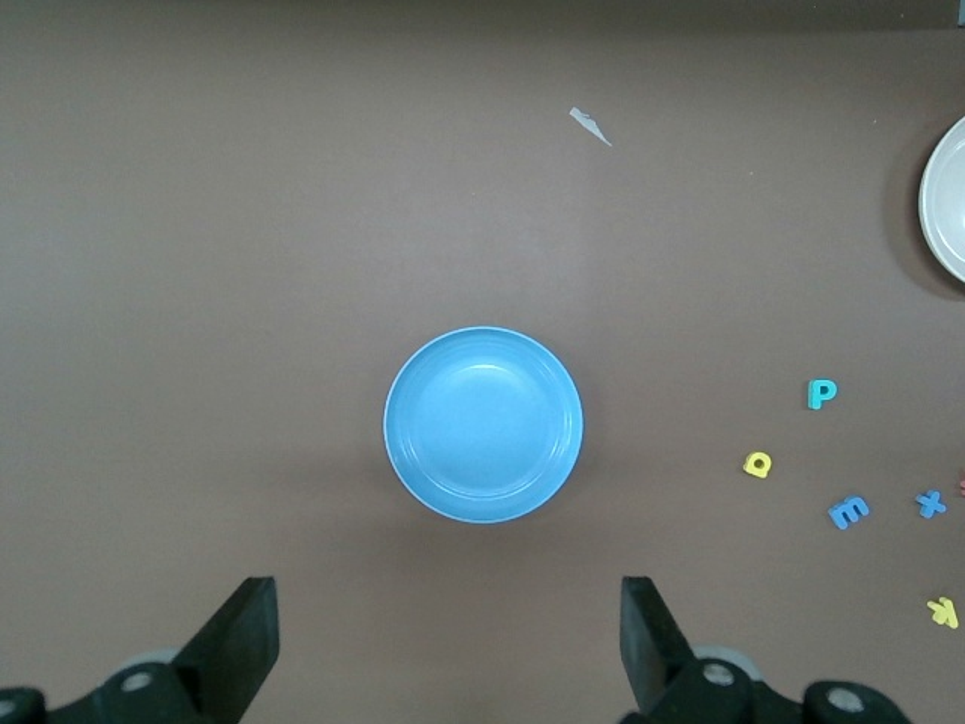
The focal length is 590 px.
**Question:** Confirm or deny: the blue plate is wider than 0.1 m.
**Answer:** Yes.

